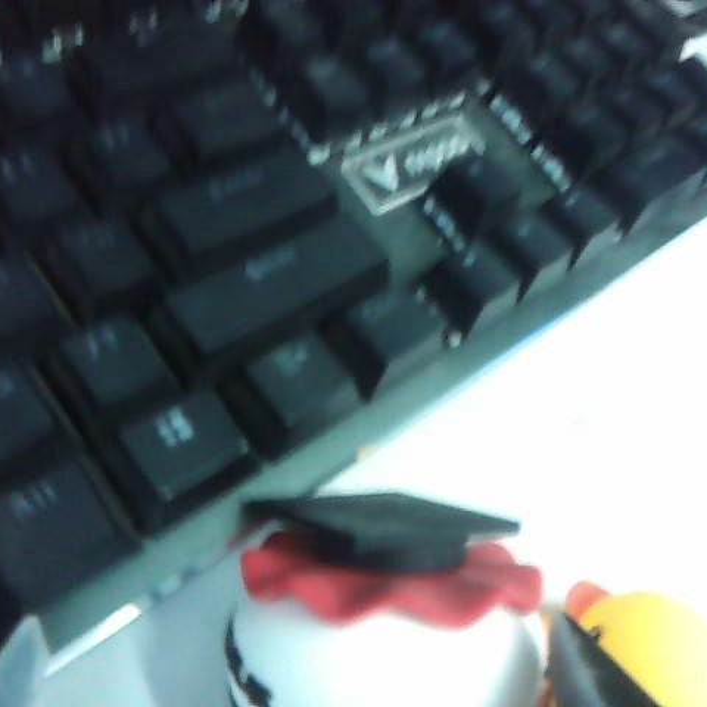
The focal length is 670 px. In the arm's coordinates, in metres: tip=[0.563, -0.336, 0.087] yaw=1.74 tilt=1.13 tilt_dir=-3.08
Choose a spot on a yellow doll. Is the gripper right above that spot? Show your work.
Yellow doll: at (659, 654)
Where the gripper would land: (283, 630)
Gap right in the picture ≈ 0.063 m
Gap up in the picture ≈ 0.001 m
Picture right, in the arm's axes = (cos(yaw), sin(yaw)) = (cos(1.74), sin(1.74)) = (-0.168, 0.986)
Picture up, in the arm's axes = (-sin(yaw), cos(yaw)) = (-0.986, -0.168)
Move = gap right * picture right + gap up * picture up = 0.063 * (-0.168, 0.986) + 0.001 * (-0.986, -0.168) = (-0.012, 0.062) m
Goal = tip + move = (0.563, -0.336) + (-0.012, 0.062) = (0.551, -0.274) m
Distance to move = sqrt((-0.012)^2 + 0.062^2) = 0.063 m
Lined up (within 0.02 m)? 0.063 >= 0.02, so no
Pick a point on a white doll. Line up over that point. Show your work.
White doll: at (379, 626)
Where the gripper would land: (283, 630)
Gap right in the picture ≈ 0.013 m
Gap up in the picture ≈ 0.001 m
Picture right, in the arm's axes = (cos(yaw), sin(yaw)) = (cos(1.74), sin(1.74)) = (-0.168, 0.986)
Picture up, in the arm's axes = (-sin(yaw), cos(yaw)) = (-0.986, -0.168)
Move = gap right * picture right + gap up * picture up = 0.013 * (-0.168, 0.986) + 0.001 * (-0.986, -0.168) = (-0.003, 0.013) m
Goal = tip + move = (0.563, -0.336) + (-0.003, 0.013) = (0.560, -0.323) m
Distance to move = sqrt((-0.003)^2 + 0.013^2) = 0.013 m
Lined up already (within 0.02 m)? 0.013 < 0.02, so yes
